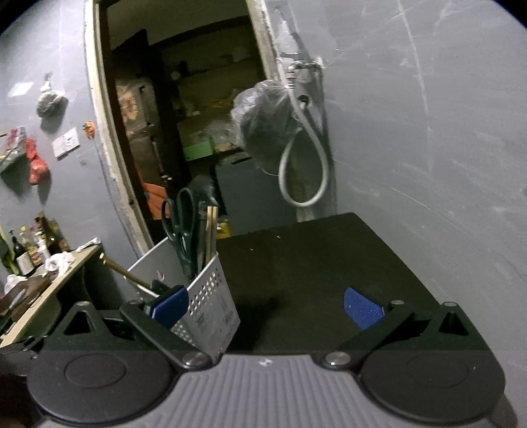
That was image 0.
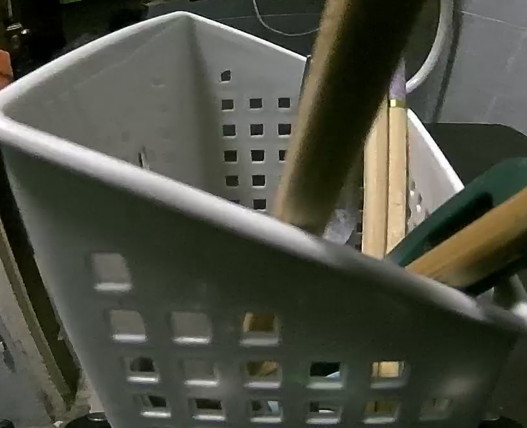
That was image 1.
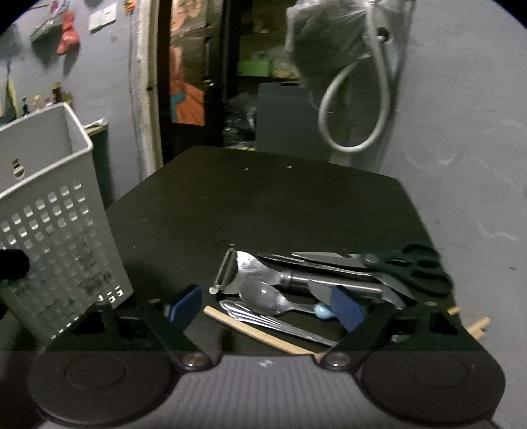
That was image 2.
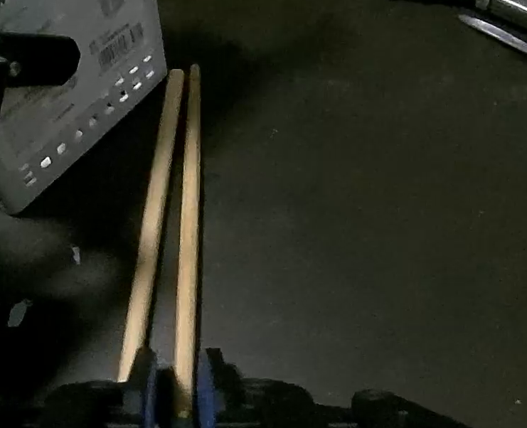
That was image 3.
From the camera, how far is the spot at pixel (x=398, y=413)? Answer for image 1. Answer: 0.077 metres
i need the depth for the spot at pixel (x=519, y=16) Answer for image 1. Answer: 0.537 metres
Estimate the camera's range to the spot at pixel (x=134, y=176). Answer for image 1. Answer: 0.065 metres
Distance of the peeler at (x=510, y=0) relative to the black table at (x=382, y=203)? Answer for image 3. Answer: 0.185 metres
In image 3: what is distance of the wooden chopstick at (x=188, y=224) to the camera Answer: 0.206 metres
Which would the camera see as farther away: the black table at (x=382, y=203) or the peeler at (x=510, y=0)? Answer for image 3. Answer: The peeler
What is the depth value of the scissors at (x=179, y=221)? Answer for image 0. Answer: 0.337 metres
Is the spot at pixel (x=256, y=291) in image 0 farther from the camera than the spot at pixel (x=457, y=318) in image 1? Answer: Yes
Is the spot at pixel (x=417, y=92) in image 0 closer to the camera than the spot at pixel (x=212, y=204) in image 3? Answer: No
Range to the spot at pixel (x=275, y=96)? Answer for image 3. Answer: 0.254 metres
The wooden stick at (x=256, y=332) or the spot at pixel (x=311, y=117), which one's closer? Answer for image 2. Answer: The wooden stick at (x=256, y=332)
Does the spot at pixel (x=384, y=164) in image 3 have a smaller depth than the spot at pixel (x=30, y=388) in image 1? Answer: Yes
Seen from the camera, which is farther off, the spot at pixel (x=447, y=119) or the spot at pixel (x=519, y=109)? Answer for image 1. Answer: The spot at pixel (x=447, y=119)
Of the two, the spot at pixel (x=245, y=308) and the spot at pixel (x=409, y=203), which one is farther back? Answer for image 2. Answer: The spot at pixel (x=409, y=203)
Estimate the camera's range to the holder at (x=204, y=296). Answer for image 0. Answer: 0.318 metres
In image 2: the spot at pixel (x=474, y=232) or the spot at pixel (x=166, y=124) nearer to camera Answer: The spot at pixel (x=474, y=232)
